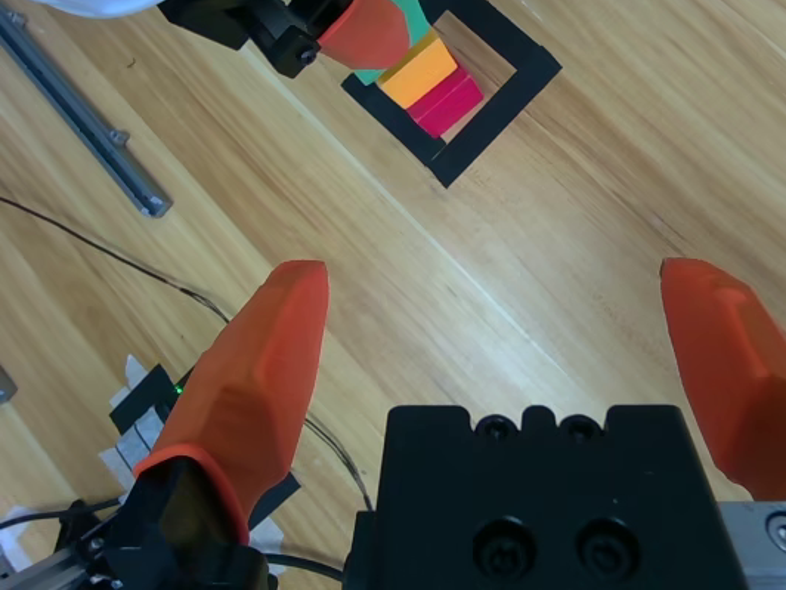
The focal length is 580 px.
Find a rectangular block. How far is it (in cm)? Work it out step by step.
Pixel: (429, 64)
Edges: (390, 99), (445, 47)
Size in the image = sqrt((445 - 390)**2 + (99 - 47)**2) = 76 px
Physical size ~ 3.8 cm
Depth = focal length * physical size / size in the image = 580 * 3.8 / 76 = 29.0 cm
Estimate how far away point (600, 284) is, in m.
0.339
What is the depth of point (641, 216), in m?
0.336
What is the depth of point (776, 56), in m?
0.324
